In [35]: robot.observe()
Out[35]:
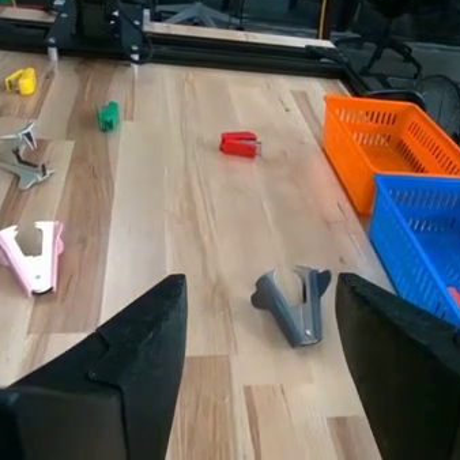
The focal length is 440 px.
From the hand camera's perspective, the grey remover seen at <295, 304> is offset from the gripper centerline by 118 millimeters down.
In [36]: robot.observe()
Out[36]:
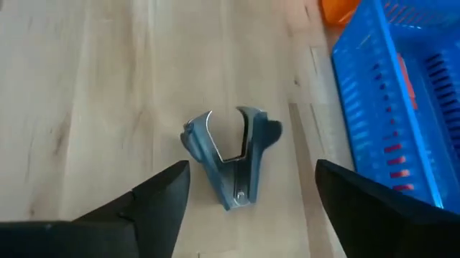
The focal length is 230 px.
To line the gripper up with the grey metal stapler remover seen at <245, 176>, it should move 4 millimeters to the left and 13 millimeters down.
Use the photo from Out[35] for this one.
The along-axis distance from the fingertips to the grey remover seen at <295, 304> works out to 184 millimeters.
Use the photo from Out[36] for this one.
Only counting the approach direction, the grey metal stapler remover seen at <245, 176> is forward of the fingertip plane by 14 millimeters.
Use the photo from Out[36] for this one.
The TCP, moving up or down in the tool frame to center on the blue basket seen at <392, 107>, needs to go 23 millimeters up.
